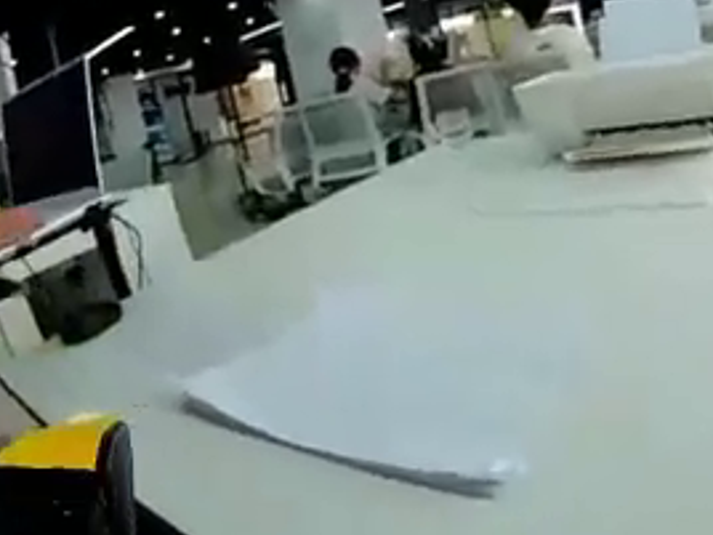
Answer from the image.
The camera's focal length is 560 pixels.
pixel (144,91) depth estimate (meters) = 5.086
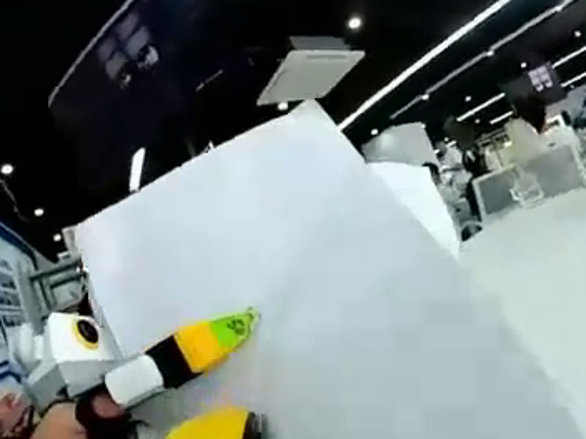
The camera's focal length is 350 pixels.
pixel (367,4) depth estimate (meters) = 2.875
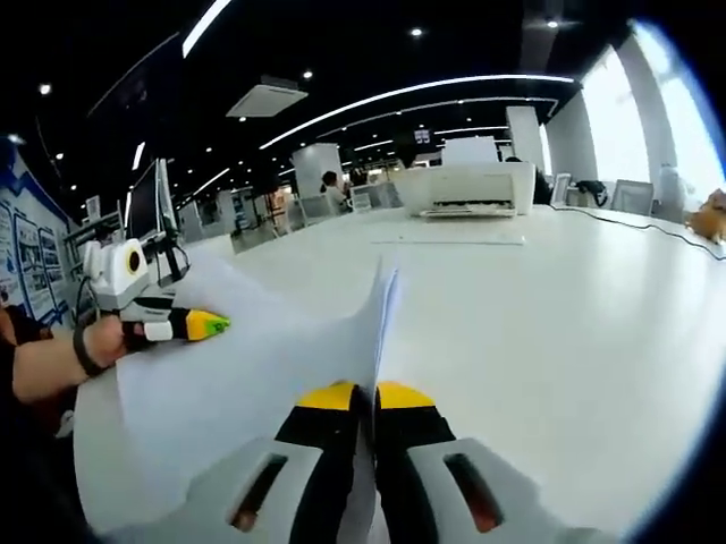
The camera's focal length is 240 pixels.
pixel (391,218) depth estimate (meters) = 0.768
